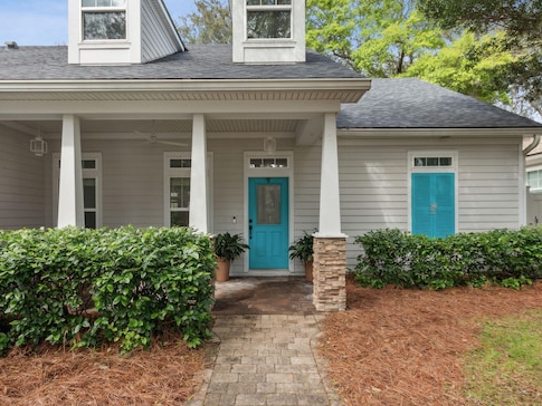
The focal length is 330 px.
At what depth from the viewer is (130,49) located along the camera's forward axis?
571 cm

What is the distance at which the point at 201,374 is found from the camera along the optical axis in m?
2.87

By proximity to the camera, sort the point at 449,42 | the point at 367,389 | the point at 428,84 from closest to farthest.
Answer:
1. the point at 367,389
2. the point at 428,84
3. the point at 449,42

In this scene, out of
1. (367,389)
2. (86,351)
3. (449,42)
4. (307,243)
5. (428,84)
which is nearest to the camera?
(367,389)

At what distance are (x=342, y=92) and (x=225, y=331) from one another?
346 cm

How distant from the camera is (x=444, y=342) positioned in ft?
11.3

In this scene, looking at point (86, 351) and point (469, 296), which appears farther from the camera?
point (469, 296)

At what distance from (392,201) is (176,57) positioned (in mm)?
5275

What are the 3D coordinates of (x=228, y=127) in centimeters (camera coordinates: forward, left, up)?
(659, 85, 150)

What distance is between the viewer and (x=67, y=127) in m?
4.73

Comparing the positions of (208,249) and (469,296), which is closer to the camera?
(208,249)

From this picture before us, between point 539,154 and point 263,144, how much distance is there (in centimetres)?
990

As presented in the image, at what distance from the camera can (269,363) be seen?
3.09 m

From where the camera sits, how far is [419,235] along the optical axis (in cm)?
566

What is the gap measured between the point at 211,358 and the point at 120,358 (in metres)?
0.85

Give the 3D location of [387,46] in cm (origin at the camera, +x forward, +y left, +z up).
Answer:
(1345, -463, 627)

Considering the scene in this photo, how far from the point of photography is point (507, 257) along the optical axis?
18.3 ft

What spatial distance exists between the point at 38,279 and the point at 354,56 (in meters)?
14.0

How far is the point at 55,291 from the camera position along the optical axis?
10.5ft

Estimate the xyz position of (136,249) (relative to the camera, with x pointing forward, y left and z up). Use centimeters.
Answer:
(326, 134, -47)

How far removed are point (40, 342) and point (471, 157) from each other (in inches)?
303

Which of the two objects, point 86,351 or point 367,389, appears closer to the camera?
point 367,389

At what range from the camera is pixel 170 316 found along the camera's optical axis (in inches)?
136
